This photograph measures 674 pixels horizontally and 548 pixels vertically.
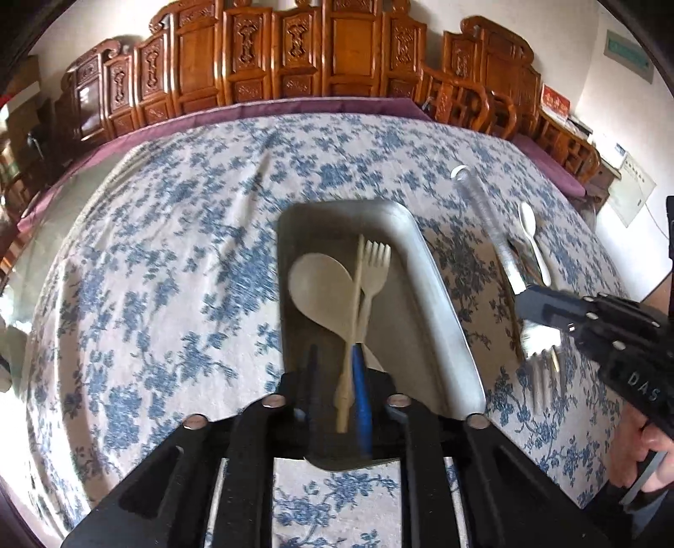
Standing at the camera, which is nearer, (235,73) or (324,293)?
(324,293)

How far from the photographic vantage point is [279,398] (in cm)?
8.1

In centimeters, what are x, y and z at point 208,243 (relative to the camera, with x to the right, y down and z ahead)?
(-14.2, -4.8, 26.1)

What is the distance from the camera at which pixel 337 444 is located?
156 millimetres

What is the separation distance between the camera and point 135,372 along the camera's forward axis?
0.174m

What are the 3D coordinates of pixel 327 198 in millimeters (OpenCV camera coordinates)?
(-11, -111, 313)

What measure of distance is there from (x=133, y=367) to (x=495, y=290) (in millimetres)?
379

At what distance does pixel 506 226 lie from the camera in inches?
12.47

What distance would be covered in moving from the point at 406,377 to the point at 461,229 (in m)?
0.207

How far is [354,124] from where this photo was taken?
1.532 feet

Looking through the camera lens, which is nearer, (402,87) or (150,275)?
(150,275)

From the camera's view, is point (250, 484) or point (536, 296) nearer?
point (250, 484)

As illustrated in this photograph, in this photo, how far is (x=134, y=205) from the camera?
0.301m

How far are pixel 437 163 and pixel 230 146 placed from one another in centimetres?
37.5

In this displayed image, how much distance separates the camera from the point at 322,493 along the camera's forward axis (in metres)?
0.141

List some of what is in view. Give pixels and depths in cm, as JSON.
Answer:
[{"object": "cream spoon", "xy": [322, 291], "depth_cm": 20.2}, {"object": "cream fork", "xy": [373, 270], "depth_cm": 23.1}, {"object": "grey metal tray", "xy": [438, 304], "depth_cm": 18.9}, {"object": "cream chopstick", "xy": [352, 333], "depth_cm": 19.6}, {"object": "fork tines", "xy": [537, 342], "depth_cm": 11.8}]

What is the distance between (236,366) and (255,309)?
54 millimetres

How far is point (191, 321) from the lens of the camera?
209 millimetres
